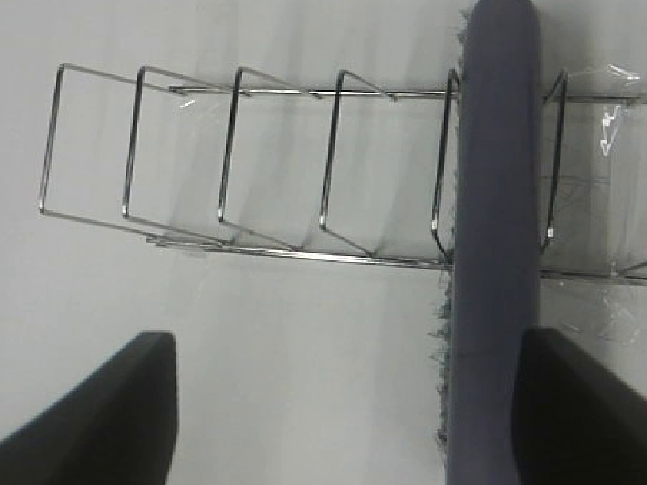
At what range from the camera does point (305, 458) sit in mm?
350

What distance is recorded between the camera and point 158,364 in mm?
107

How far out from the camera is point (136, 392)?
99 mm

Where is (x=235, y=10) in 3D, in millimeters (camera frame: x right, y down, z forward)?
(-45, -119, 362)

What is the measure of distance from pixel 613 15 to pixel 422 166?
10.9cm

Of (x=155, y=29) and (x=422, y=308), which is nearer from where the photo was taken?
(x=422, y=308)

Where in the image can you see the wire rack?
(387, 183)

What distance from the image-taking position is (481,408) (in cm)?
23.2

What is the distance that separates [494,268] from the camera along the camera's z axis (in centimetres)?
23.9

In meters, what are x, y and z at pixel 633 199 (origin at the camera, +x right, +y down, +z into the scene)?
(0.137, -0.019, 0.314)

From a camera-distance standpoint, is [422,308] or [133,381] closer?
[133,381]

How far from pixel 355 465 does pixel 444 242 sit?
11.3cm

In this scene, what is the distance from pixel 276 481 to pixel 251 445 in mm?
21

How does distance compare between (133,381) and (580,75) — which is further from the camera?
(580,75)

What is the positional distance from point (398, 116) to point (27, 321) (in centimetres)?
22.2

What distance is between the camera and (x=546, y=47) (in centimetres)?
32.3

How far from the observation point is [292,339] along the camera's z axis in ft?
1.160

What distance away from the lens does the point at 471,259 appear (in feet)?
0.797
